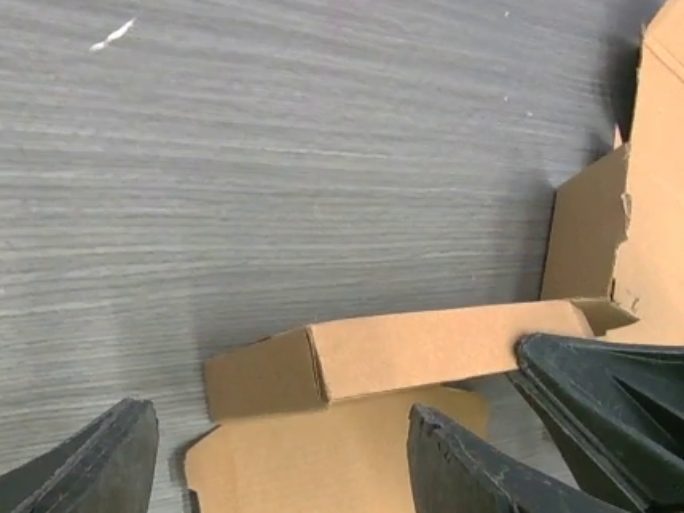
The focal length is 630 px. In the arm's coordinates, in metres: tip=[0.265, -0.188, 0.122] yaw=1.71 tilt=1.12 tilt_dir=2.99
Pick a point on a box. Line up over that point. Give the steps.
Box: at (673, 188)
Going straight down, the gripper lands at: (139, 427)
Gap right in the image ≈ 0.382 m
Gap up in the image ≈ 0.177 m
Image right, in the arm's axes = (cos(yaw), sin(yaw)) = (cos(1.71), sin(1.71)) = (-0.139, 0.990)
Image up, in the arm's axes = (-sin(yaw), cos(yaw)) = (-0.990, -0.139)
Move = gap right × image right + gap up × image up = 0.382 × (-0.139, 0.990) + 0.177 × (-0.990, -0.139) = (-0.228, 0.354) m
Goal = tip + move = (0.265, -0.188) + (-0.228, 0.354) = (0.037, 0.166) m
Distance to move = √((-0.228)² + 0.354²) = 0.421 m
Lined up to begin with (within 0.02 m)? 0.421 ≥ 0.02, so no
